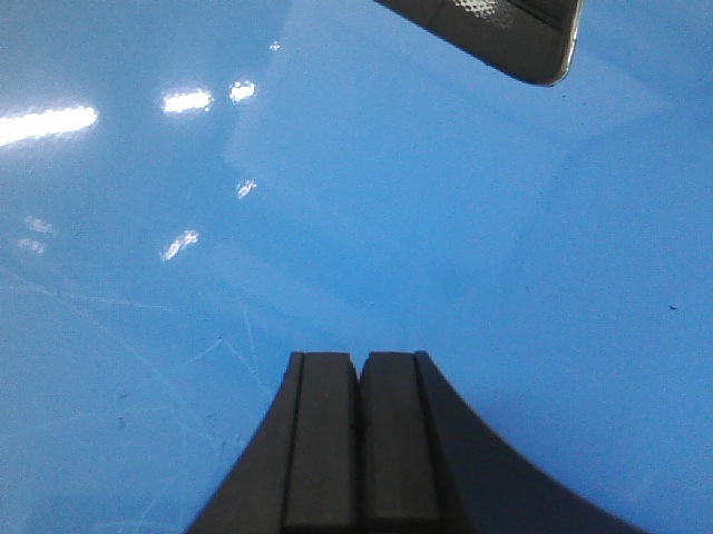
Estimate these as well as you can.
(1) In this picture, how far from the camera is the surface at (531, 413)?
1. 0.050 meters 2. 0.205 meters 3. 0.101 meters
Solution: 2
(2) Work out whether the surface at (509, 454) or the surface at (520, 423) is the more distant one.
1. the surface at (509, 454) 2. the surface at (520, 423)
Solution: 2
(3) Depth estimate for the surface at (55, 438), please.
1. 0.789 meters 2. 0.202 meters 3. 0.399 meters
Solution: 2
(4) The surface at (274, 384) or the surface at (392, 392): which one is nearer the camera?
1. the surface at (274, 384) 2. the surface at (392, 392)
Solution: 2
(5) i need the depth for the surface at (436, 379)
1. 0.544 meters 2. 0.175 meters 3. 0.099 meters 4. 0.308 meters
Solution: 3
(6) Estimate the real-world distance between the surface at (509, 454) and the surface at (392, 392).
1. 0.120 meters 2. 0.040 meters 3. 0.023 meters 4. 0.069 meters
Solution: 3
